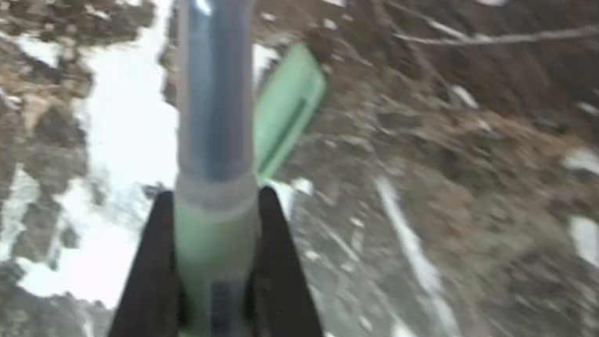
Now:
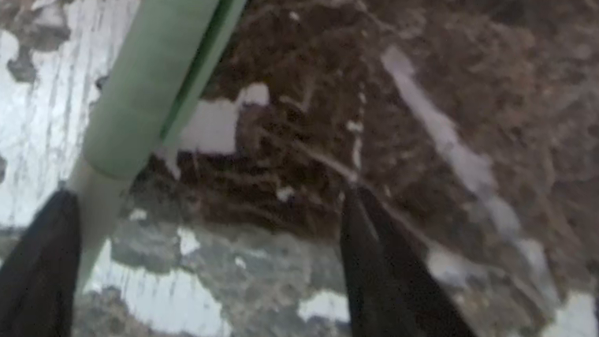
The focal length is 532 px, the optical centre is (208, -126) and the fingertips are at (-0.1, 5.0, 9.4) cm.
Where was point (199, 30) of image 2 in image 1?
[275, 135]
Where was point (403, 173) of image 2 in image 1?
[384, 263]
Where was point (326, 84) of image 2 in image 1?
[344, 191]
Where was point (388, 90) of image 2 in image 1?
[378, 204]
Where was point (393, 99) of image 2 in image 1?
[381, 211]
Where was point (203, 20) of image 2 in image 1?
[278, 130]
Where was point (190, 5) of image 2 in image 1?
[273, 116]
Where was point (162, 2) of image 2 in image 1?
[260, 115]
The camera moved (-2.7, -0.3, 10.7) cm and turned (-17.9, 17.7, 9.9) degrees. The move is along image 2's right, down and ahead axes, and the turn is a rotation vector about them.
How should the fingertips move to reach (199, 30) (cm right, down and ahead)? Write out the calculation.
Match in image 1: (275, 135)
Lens distortion: small, but non-square pixels can throw off triangulation
Depth by eye: about 9.7 cm
Right of the camera: about -0.2 cm
Down from the camera: about 2.7 cm
From the fingertips = (right, down, depth) - fingertips = (-0.2, 2.7, 9.7) - (-0.1, 5.0, 9.4) = (-0.1, -2.3, 0.3) cm
If I closed now, would that point be between the fingertips? no
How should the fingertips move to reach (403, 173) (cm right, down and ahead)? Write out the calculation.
Match in image 1: (384, 263)
Lens distortion: small
With the camera's turn undone = (384, 263) rotated by (17.9, -17.7, -9.9) degrees = (240, 21)
Shift in x = 240 - 403 = -163 px
Pixels from centre = 240 - 208 = 32 px
Depth = (focal length * move right - pixels from centre * move ahead) / shift = (532 * (-2.7) - 32 * 10.7) / (-163) = (-1436.4 - 342.4) / (-163) = -1778.8 / (-163) = 10.9 cm
Right of the camera: about 4.0 cm
Down from the camera: about 5.7 cm
From the fingertips = (right, down, depth) - fingertips = (4.0, 5.7, 10.9) - (-0.1, 5.0, 9.4) = (4.1, 0.7, 1.5) cm
If I closed now, would that point be between the fingertips? maybe
